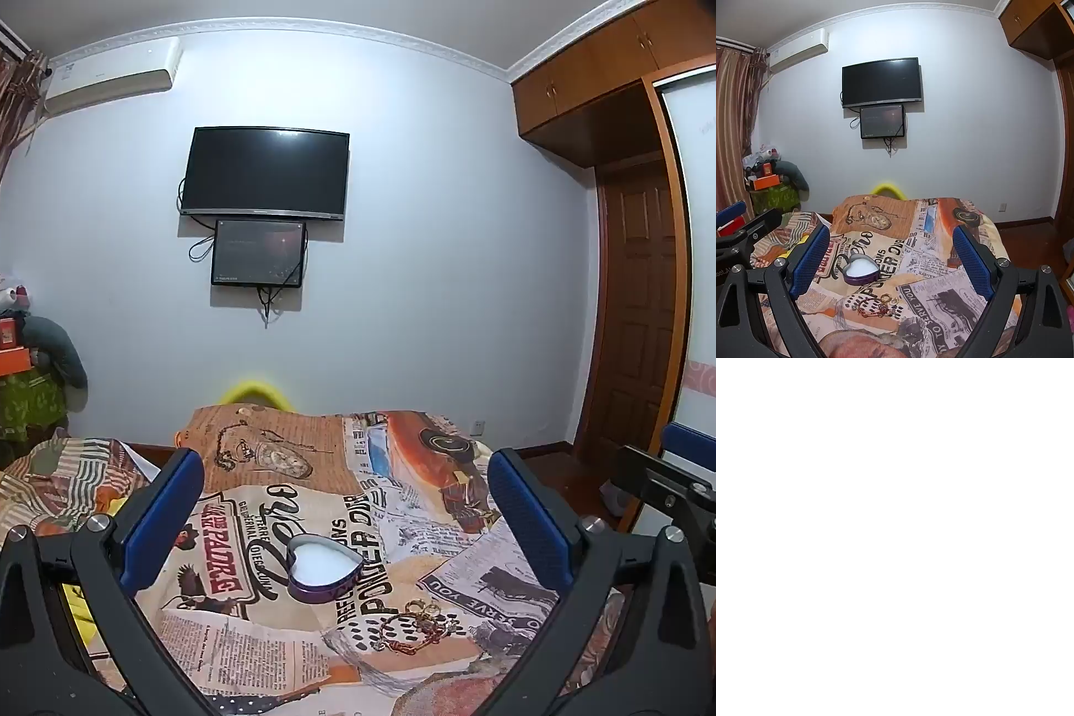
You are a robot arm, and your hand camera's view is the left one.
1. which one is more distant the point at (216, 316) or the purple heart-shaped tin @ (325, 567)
The point at (216, 316) is farther.
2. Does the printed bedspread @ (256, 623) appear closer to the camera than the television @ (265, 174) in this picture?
yes
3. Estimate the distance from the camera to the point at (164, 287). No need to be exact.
About 1.3 meters from the camera.
